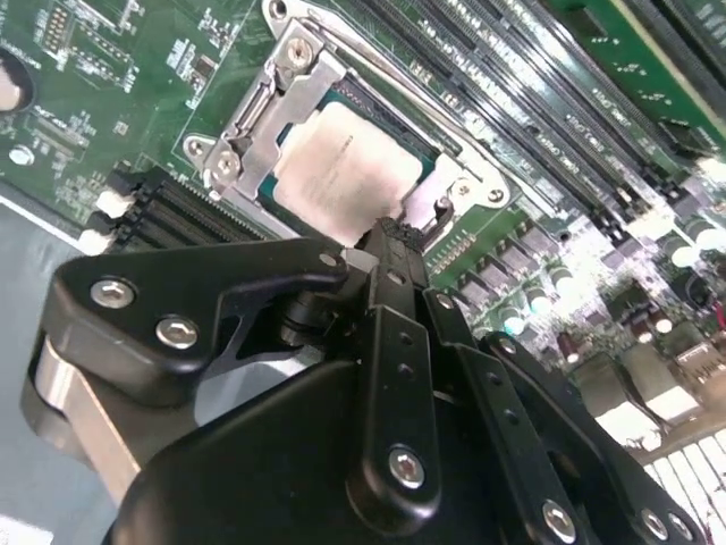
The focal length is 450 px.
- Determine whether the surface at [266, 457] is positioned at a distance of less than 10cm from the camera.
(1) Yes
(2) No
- (1)
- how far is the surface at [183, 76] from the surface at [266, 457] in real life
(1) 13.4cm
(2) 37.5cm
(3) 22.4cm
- (1)
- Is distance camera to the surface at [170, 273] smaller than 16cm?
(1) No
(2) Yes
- (2)
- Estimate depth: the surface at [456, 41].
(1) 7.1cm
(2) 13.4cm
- (2)
